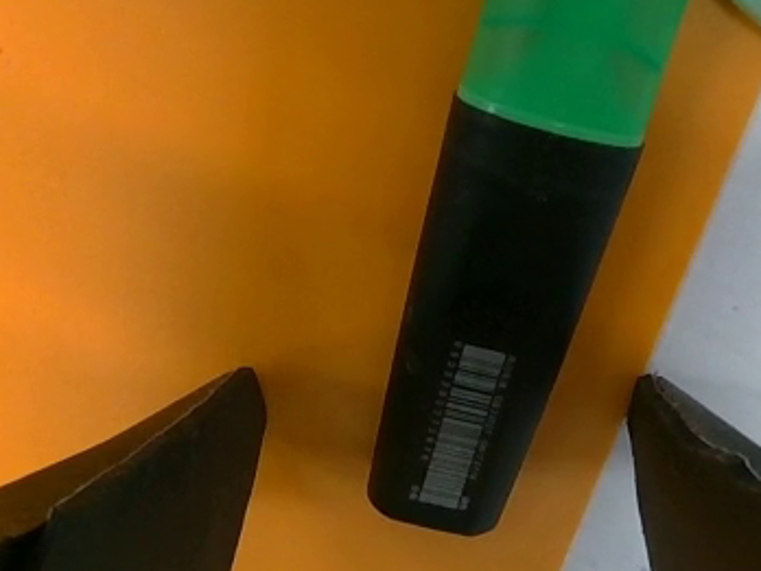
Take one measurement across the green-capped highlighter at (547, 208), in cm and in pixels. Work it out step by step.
Actual span ~ 2.6 cm
Edge pixels: (435, 175), (611, 227)
Span in the image = sqrt((611 - 435)**2 + (227 - 175)**2) = 184 px
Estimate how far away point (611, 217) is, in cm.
12.4
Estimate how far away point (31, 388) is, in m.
0.146
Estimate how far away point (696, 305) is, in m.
0.141
